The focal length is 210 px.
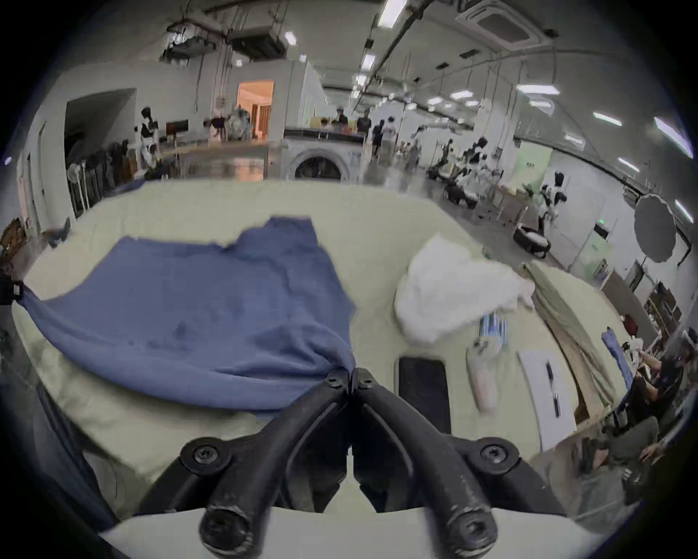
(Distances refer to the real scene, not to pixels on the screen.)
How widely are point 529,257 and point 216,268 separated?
3.829m

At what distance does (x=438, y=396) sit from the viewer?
23.5cm

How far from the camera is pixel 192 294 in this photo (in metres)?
0.292

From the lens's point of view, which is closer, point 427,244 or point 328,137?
point 427,244

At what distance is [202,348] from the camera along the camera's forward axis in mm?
210

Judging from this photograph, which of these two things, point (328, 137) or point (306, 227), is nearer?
point (306, 227)

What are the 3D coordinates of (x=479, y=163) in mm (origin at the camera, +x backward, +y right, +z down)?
(-3062, 2525, -2247)

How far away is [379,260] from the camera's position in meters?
0.468

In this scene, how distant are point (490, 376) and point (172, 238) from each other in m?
0.757

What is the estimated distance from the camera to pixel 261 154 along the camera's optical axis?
1222mm

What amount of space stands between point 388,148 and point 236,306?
7251 millimetres

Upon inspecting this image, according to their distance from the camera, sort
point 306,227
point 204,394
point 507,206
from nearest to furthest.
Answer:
point 204,394 < point 306,227 < point 507,206

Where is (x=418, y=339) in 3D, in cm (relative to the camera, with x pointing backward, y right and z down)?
(-30.0, 10.8, 9.3)

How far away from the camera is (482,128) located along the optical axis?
4.150 metres

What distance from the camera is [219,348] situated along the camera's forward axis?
209 mm

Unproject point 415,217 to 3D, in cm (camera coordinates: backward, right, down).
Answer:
(-74.8, 25.7, -23.9)

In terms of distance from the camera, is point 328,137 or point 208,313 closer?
point 208,313

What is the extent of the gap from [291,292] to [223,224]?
351mm

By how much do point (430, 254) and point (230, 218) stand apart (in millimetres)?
572

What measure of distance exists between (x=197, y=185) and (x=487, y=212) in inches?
201.80

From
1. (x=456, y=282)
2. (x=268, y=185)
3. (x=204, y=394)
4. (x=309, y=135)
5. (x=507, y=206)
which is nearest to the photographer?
(x=204, y=394)

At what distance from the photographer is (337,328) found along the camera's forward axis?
30.0cm

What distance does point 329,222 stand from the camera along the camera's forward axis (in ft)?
1.915
